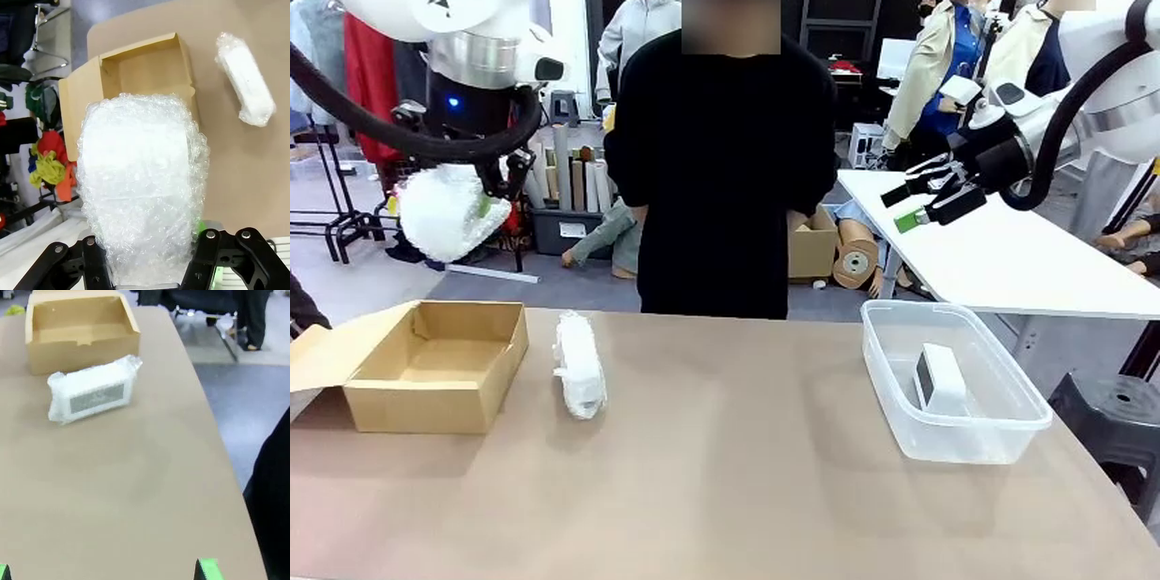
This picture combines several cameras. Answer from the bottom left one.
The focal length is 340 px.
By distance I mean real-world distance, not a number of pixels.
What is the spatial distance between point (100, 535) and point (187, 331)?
7.530 feet

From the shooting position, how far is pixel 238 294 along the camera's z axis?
7.533ft

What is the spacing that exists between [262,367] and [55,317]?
1.909 m

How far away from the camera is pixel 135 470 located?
594mm

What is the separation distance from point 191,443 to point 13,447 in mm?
334

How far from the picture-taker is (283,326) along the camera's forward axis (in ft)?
9.422

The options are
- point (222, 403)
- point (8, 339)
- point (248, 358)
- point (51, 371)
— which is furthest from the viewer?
point (248, 358)

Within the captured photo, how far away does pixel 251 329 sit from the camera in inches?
94.88

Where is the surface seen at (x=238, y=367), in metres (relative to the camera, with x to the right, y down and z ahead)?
(0.659, -0.481, 2.337)

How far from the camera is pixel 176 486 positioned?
0.581 m

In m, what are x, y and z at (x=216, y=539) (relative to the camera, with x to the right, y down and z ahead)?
(0.118, 0.163, 0.525)

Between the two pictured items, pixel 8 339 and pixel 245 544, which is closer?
pixel 245 544

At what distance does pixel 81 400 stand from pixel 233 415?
1.550 m

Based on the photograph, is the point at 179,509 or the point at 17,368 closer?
the point at 179,509

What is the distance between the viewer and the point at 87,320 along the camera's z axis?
33.67 inches

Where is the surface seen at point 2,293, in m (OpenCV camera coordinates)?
(-1.196, -1.277, 2.648)

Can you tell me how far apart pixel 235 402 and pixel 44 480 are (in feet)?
5.689

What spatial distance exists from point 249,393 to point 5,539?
1964mm

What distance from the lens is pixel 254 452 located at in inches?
73.42

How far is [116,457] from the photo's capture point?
1.993 feet

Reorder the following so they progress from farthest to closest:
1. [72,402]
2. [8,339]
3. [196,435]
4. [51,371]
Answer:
[8,339] > [51,371] > [196,435] > [72,402]

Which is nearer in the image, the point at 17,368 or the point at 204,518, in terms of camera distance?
the point at 204,518

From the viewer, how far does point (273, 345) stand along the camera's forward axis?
2612 millimetres
